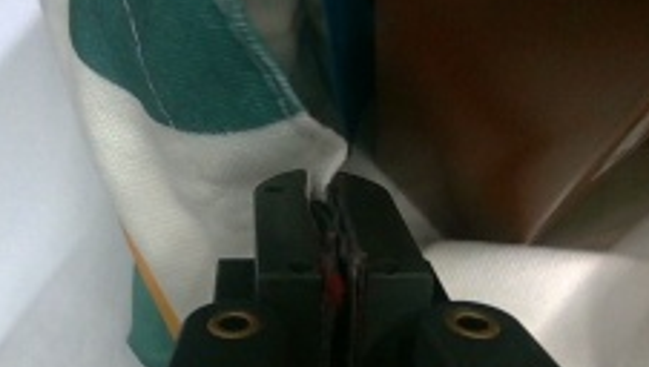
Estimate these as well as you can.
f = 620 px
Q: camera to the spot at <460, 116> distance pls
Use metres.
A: 0.136 metres.
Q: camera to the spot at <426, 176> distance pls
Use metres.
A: 0.169 metres.
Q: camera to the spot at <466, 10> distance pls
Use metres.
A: 0.111 metres.
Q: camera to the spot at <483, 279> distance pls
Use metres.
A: 0.141 metres.
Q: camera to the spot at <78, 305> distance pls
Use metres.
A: 0.187 metres.
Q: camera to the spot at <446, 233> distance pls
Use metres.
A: 0.182 metres.
